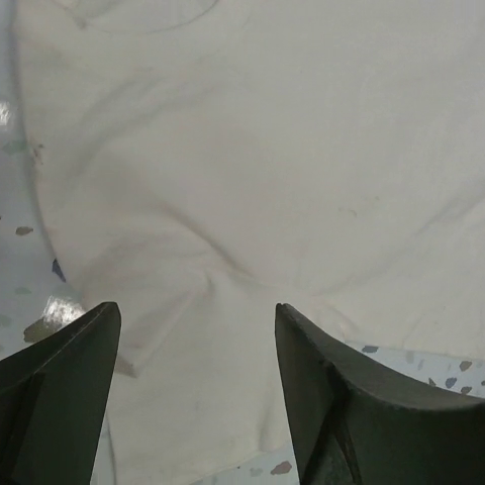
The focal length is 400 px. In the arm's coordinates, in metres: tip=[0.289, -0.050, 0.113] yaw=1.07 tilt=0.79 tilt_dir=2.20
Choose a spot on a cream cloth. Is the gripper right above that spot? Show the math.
Cream cloth: pixel (324, 157)
Going straight down, the gripper lands at: (132, 261)
Offset right in the picture ≈ 0.148 m
Offset up in the picture ≈ 0.071 m
Picture right, in the arm's axes = (cos(yaw), sin(yaw)) = (cos(1.07), sin(1.07)) = (0.480, 0.877)
Picture up, in the arm's axes = (-sin(yaw), cos(yaw)) = (-0.877, 0.480)
Move = offset right × picture right + offset up × picture up = 0.148 × (0.480, 0.877) + 0.071 × (-0.877, 0.480) = (0.009, 0.164) m
Target = tip + move = (0.289, -0.050) + (0.009, 0.164) = (0.298, 0.114) m
Distance to move = √(0.009² + 0.164²) = 0.164 m
Lined up (within 0.02 m)? 0.164 ≥ 0.02, so no
